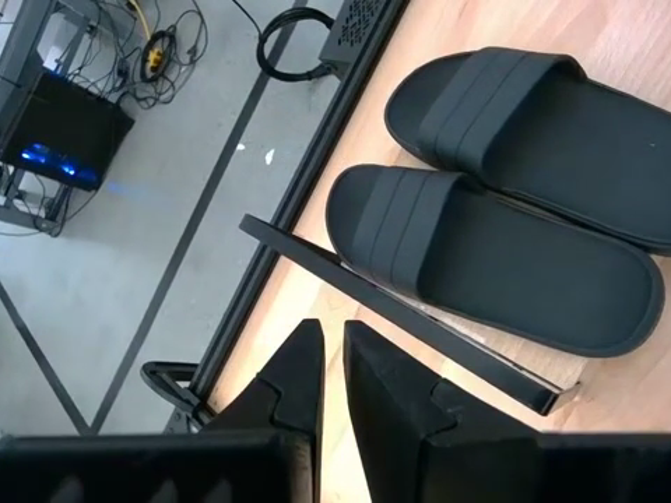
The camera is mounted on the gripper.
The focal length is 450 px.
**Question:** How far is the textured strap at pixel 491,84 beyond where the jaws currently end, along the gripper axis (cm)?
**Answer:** 22.5 centimeters

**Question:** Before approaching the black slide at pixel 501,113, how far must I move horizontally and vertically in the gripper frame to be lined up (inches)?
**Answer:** right 4.9 inches / up 1.7 inches

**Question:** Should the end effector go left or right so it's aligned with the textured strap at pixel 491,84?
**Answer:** right

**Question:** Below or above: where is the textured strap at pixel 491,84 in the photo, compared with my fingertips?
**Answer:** above

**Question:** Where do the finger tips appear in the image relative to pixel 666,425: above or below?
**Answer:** above

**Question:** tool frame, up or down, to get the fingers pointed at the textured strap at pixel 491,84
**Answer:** up

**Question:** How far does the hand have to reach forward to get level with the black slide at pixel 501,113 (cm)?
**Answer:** 20.4 centimeters

